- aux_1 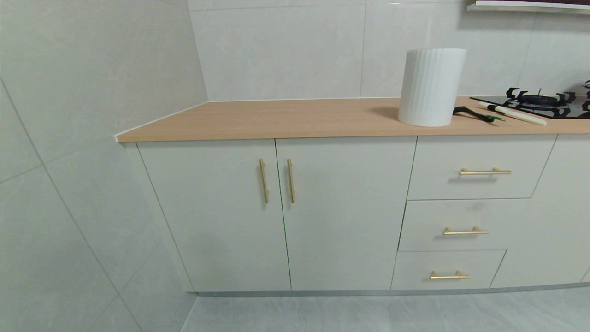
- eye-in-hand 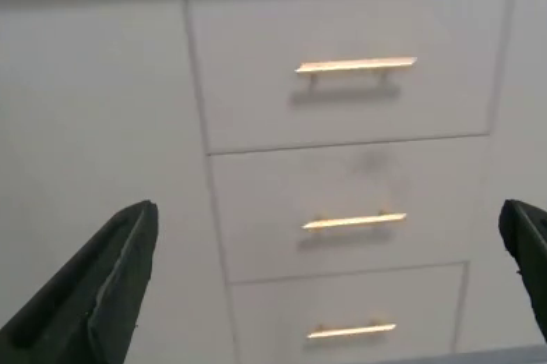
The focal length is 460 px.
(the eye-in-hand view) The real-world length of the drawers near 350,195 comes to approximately 40.9 centimeters.
